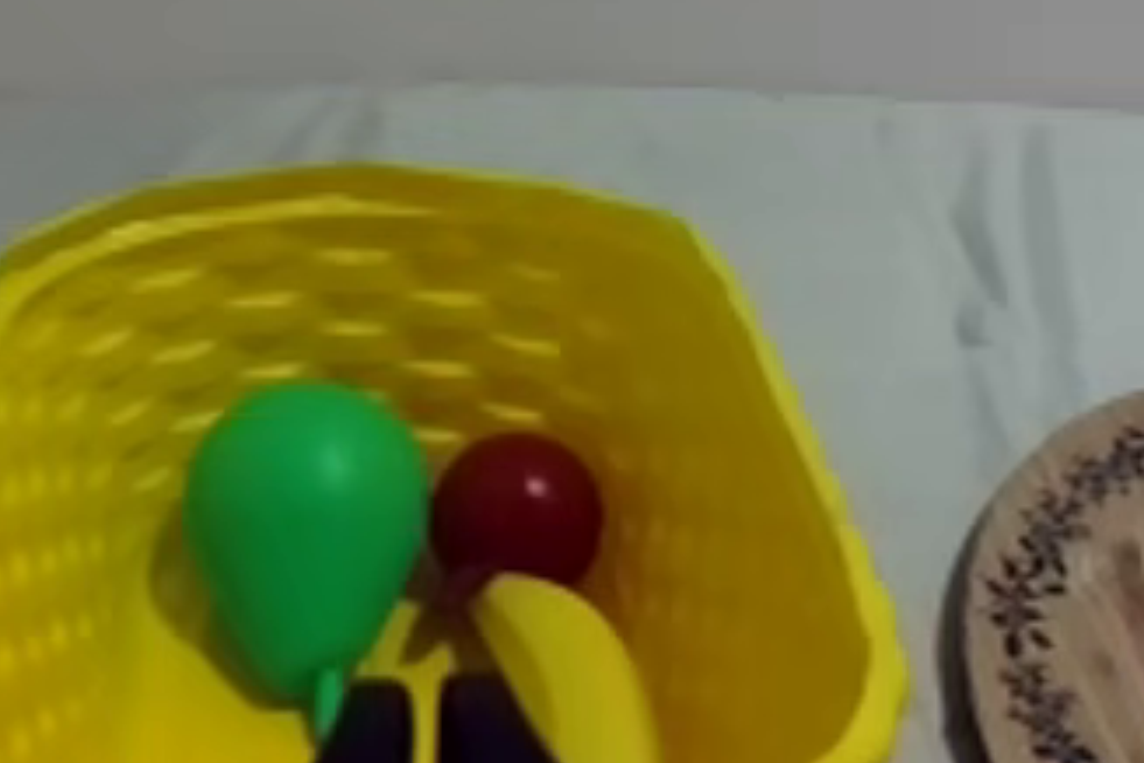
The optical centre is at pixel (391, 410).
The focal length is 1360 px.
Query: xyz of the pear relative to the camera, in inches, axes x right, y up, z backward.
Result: (-0.8, -1.2, -13.3)
